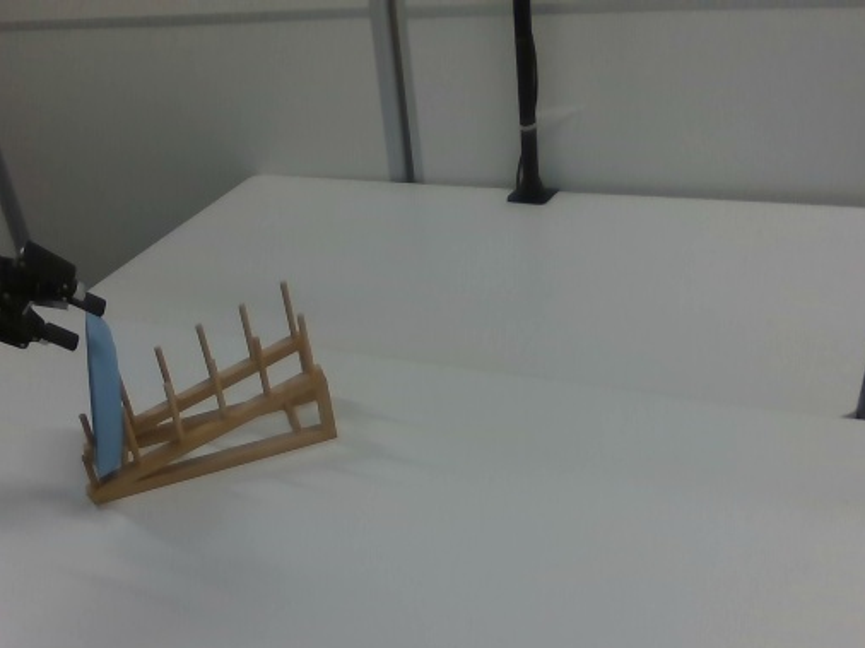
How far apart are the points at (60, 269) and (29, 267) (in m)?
0.038
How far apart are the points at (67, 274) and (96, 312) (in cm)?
5.3
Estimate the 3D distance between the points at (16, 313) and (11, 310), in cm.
0.8
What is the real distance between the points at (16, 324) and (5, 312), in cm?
2.2
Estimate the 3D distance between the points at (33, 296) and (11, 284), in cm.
2.5
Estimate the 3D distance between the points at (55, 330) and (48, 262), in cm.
10.9
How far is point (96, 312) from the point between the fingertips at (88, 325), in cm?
3.9
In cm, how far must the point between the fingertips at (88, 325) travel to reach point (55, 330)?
4.0
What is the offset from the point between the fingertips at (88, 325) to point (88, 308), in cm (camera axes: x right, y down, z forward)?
1.0, -1.5, -3.7
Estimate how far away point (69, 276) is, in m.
1.089
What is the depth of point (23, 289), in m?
1.089
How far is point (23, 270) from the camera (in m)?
1.092
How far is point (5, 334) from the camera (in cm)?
114.5
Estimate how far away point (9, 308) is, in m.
1.114
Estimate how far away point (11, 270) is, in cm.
107.2
